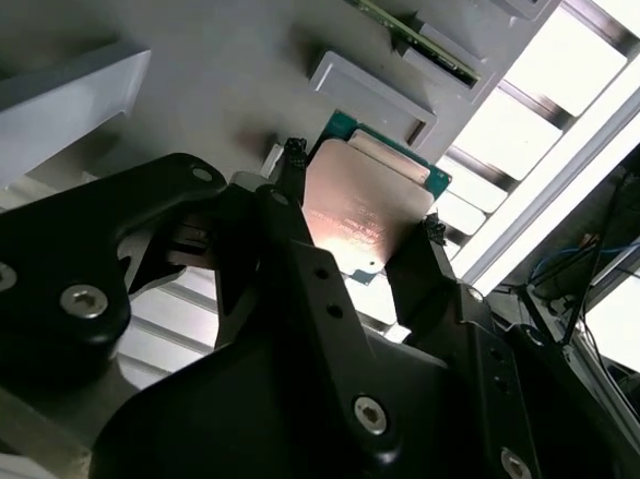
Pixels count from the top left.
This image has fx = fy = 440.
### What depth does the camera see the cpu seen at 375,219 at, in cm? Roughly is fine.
15 cm

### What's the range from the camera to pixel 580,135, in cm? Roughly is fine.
21 cm

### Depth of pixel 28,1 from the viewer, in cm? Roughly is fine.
18 cm

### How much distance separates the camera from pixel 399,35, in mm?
176 mm

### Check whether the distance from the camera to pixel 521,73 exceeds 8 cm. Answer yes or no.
Yes

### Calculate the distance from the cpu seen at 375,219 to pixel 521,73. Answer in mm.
114 mm

